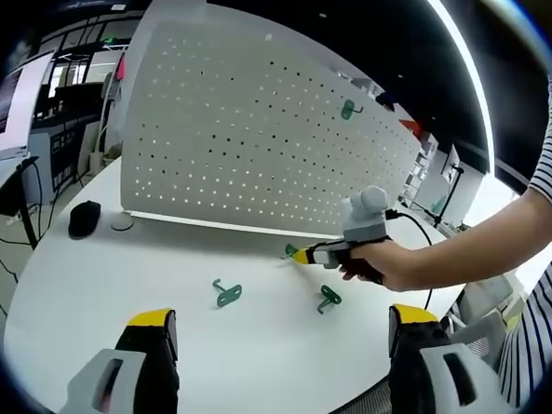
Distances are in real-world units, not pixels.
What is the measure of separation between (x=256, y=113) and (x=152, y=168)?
208mm

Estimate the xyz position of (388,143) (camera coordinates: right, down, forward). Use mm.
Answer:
(287, -167, 429)

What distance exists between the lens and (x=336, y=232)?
1.715 ft

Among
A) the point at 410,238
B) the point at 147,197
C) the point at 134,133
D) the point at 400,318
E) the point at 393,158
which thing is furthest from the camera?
the point at 410,238

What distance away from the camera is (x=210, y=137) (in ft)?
1.015

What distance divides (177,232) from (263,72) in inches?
12.82

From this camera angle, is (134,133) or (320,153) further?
(320,153)

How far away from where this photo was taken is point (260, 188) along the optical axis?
1.268 ft

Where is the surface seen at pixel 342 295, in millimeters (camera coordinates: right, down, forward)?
(124, 165, 330)

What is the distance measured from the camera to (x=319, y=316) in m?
0.270

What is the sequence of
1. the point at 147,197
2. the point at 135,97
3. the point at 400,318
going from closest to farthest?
the point at 400,318, the point at 135,97, the point at 147,197

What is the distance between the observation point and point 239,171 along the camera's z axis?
0.357m

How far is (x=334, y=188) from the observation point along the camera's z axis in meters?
0.445

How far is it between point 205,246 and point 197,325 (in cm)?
16.0

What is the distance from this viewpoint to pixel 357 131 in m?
0.387

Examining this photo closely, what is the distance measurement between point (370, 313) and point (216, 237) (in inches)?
13.03

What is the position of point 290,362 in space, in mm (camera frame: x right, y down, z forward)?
(17, 190, 187)

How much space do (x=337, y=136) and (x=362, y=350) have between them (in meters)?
0.399

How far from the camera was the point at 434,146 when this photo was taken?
3577 mm

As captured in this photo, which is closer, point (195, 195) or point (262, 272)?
point (262, 272)

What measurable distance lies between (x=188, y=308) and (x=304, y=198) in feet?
1.049

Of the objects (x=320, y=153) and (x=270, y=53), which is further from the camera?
(x=320, y=153)

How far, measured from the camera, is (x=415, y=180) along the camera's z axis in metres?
3.604
